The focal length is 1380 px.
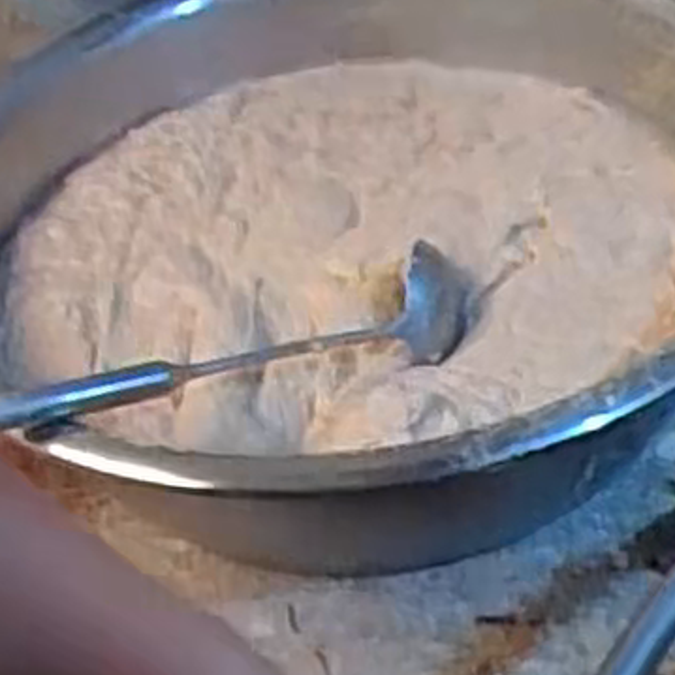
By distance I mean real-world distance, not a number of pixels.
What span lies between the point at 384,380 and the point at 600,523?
165 millimetres

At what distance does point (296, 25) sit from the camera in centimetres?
117.7

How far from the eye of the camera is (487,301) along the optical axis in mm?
905

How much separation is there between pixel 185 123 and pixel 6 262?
0.19 meters

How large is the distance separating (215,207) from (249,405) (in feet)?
0.77

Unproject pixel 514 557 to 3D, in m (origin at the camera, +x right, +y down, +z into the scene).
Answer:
(0.111, 0.139, 0.862)

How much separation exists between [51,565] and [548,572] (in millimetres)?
470

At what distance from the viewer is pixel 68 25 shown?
3.774ft

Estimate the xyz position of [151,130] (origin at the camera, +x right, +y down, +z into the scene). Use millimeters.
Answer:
(-148, -164, 1103)

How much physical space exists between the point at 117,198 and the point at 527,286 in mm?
329

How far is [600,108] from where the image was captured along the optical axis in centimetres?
108.3

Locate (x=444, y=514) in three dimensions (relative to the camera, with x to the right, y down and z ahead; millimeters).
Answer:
(66, 109, 845)

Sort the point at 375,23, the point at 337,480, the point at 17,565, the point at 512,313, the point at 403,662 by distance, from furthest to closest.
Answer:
the point at 375,23 → the point at 512,313 → the point at 403,662 → the point at 337,480 → the point at 17,565

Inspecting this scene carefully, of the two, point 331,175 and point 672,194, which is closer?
point 672,194

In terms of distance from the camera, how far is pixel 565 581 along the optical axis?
84.6cm

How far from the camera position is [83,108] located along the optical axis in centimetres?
112.3

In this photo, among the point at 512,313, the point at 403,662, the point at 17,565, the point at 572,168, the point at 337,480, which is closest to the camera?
the point at 17,565

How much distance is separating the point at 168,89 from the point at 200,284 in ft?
1.01

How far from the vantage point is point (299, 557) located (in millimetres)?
858

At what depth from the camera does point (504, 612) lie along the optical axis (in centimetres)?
83.2

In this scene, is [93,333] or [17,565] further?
[93,333]

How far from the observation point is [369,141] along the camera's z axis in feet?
3.56

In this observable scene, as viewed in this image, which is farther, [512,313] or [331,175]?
[331,175]
